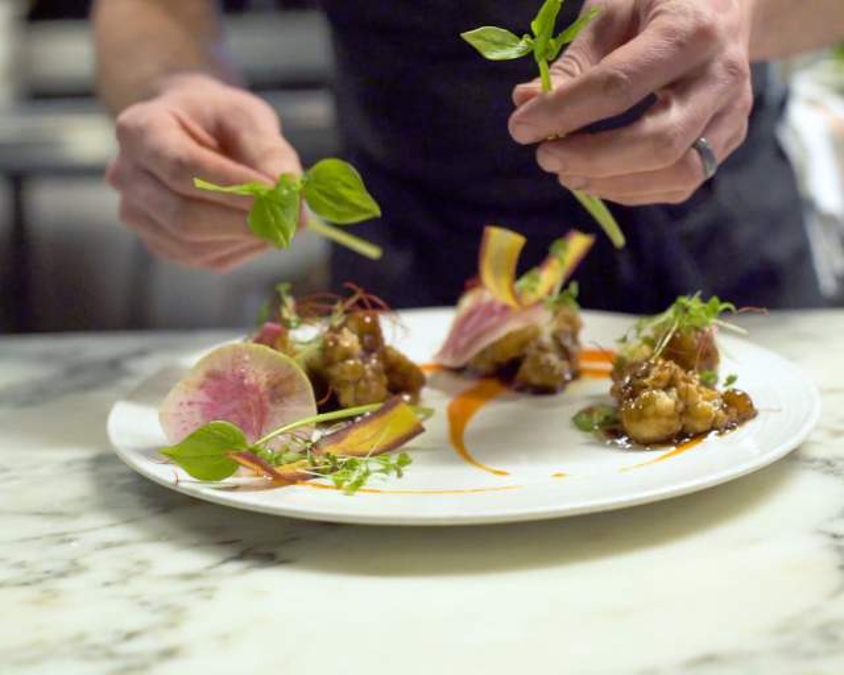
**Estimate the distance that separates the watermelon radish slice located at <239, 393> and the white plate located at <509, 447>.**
4 inches.

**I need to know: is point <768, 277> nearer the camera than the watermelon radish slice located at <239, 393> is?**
Nope.

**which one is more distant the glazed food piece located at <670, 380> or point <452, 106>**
Point <452, 106>.

